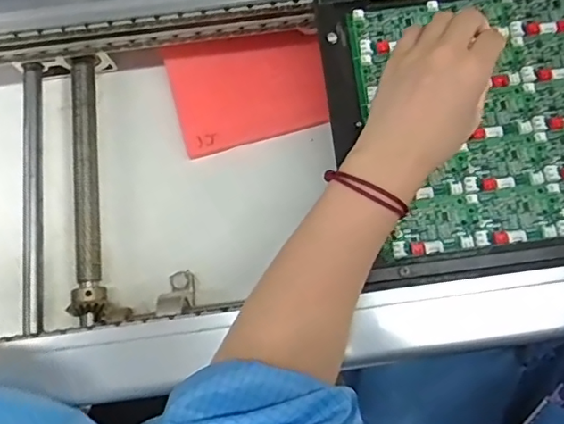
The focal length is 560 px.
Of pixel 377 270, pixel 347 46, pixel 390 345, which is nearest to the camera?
pixel 377 270

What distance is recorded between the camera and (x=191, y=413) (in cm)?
29.0

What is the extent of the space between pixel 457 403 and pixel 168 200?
0.310 m

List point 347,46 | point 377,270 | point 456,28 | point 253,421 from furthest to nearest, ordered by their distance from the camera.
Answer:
point 347,46
point 377,270
point 456,28
point 253,421

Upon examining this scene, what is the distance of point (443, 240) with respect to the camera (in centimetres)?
38.6

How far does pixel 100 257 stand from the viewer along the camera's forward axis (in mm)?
479

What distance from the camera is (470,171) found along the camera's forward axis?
38.9 cm

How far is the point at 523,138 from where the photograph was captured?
1.267 ft

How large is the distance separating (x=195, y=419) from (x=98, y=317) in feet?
0.656

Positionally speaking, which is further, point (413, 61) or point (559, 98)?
point (559, 98)

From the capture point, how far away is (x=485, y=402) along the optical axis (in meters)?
0.474

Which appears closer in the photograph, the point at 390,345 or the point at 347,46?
the point at 347,46

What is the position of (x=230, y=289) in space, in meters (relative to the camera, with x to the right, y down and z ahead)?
(-0.044, 0.066, 0.489)

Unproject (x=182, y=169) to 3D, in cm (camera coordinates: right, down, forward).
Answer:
(-8.8, -3.9, 50.5)

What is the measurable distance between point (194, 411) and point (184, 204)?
0.782 feet

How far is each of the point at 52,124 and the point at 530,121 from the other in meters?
0.405

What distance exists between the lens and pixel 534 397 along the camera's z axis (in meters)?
0.462

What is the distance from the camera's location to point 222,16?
1.436 ft

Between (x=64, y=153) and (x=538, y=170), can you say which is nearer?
(x=538, y=170)

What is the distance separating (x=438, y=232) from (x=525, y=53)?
147 mm

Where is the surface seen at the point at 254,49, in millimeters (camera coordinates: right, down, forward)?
(-25, -153, 520)

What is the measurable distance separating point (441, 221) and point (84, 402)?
26.6cm

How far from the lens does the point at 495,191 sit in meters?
0.383
